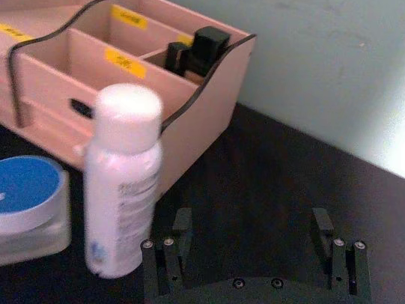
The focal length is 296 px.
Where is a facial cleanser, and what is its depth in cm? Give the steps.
Pixel: (122, 177)
Edge pixels: (83, 179), (158, 182)
Size in the image = sqrt((158 - 83)^2 + (182 - 179)^2) = 75 px
Actual size ≈ 4.5 cm
Distance from the camera = focal length * actual size / size in the image = 296 * 4.5 / 75 = 17.8 cm
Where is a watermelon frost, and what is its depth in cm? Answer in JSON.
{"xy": [30, 203], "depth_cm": 19.1}
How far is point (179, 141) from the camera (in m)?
0.267
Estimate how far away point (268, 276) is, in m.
0.254
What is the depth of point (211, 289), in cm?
10.3
